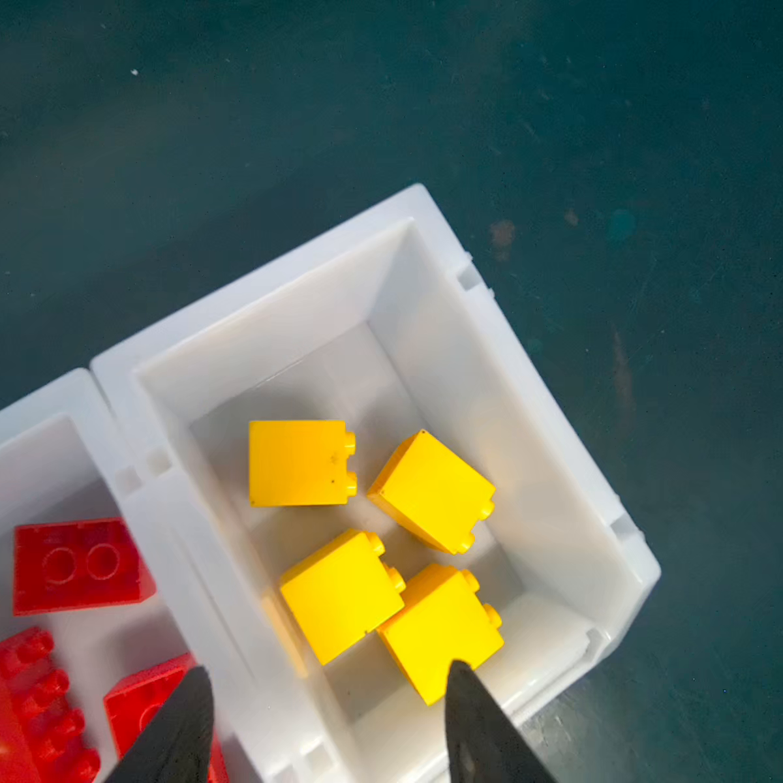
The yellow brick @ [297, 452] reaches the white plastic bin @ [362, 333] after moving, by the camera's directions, 3 centimeters to the right, 5 centimeters up and 4 centimeters forward.
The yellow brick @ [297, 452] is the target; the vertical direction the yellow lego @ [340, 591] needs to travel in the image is up.
